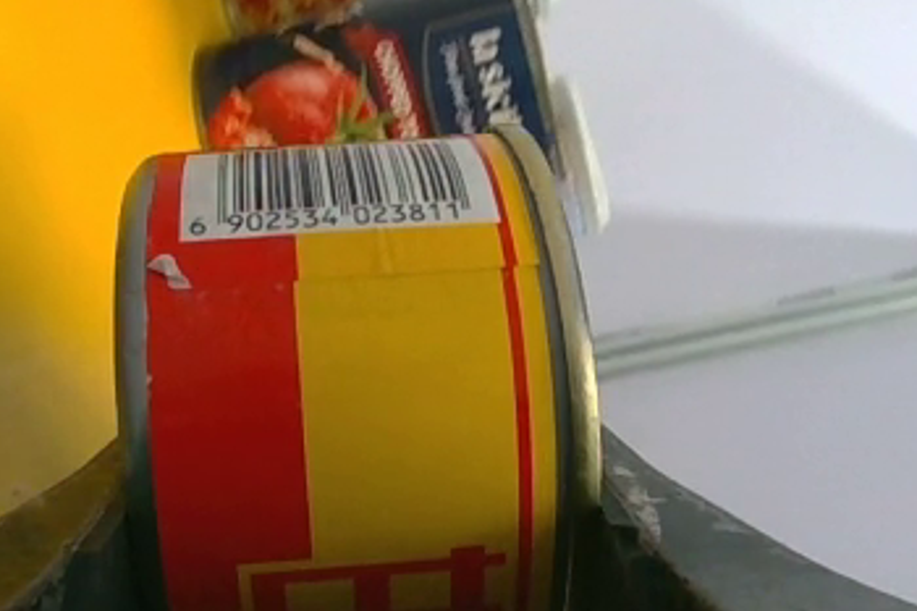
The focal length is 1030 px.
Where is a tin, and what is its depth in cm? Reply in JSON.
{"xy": [357, 399], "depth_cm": 10.0}
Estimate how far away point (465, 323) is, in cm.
10.2
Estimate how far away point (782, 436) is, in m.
0.930
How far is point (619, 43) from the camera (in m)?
0.632
